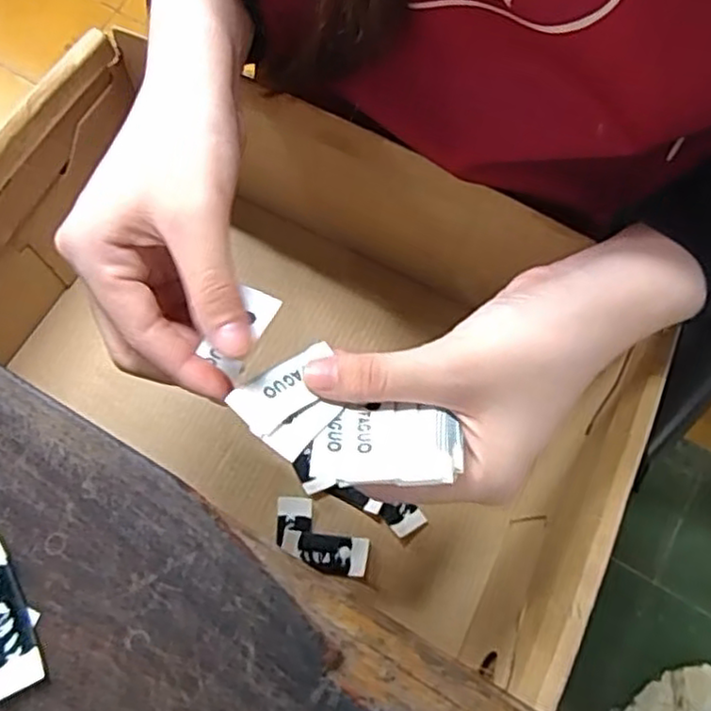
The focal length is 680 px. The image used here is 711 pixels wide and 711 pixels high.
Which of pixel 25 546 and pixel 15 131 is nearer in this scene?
pixel 25 546

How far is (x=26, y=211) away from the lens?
0.36m

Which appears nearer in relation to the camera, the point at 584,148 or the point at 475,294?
the point at 584,148

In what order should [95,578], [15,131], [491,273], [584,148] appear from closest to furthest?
[95,578] → [584,148] → [15,131] → [491,273]

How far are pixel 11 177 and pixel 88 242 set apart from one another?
0.13 m

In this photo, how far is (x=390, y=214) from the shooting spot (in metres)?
0.39

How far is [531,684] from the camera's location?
0.909ft

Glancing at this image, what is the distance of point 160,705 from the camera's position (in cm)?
22.5

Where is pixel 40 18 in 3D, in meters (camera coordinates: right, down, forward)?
(-0.570, -0.613, 1.165)

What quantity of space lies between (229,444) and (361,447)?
170mm

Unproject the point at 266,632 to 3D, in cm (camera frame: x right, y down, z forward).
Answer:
(-2.9, 8.9, 23.1)

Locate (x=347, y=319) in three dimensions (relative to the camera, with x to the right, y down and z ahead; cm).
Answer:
(-0.6, -2.4, 43.0)

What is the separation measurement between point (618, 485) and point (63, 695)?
0.22 m

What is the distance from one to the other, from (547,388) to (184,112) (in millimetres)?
172

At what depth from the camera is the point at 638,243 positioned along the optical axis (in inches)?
10.49

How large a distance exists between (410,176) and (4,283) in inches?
9.16

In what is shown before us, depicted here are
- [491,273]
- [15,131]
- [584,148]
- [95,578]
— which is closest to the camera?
[95,578]

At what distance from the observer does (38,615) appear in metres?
0.23

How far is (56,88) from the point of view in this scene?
0.34m

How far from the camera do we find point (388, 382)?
0.26 metres

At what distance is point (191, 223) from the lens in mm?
239

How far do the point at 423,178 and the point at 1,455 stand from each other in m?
0.23

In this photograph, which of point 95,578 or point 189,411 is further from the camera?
point 189,411
